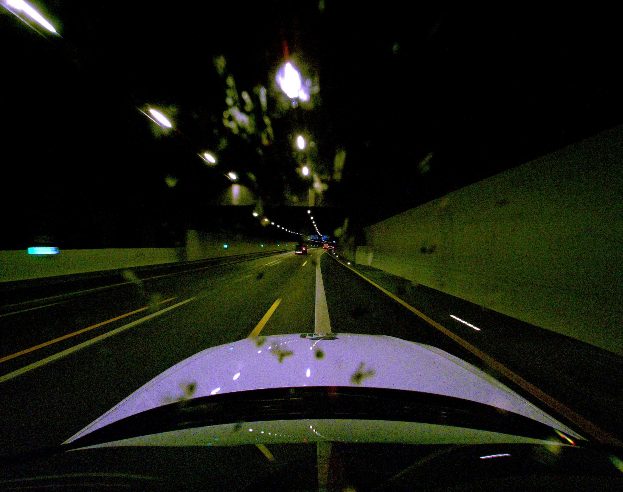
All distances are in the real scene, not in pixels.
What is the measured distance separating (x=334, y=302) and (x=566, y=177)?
5.07 m

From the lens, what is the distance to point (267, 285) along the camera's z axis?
9.06 meters

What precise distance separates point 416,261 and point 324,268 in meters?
6.97

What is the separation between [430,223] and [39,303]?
1181 centimetres

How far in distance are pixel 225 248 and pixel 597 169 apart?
103ft

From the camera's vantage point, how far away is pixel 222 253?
2970cm

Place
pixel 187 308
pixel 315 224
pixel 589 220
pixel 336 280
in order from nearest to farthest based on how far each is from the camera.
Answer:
pixel 589 220 → pixel 187 308 → pixel 336 280 → pixel 315 224

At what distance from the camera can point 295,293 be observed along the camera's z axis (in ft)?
24.6

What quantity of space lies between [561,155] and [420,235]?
5.77 meters

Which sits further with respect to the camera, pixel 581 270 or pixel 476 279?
pixel 476 279

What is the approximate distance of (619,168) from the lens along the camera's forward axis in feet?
10.2

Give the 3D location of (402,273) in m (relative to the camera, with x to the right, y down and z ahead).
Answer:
(4.00, 1.34, 10.77)

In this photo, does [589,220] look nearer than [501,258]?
Yes

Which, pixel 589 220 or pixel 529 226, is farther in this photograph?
pixel 529 226

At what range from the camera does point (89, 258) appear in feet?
42.5

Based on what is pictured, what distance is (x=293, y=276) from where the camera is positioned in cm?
1157

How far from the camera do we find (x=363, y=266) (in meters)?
16.7

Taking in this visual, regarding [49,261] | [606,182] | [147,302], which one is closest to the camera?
[606,182]

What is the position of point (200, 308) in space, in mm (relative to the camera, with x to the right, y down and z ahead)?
(-2859, 1569, 5785)

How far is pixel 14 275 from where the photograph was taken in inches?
382

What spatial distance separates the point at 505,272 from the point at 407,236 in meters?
5.67

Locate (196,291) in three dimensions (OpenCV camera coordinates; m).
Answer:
(-4.14, 1.59, 8.07)

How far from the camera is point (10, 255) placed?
9673mm
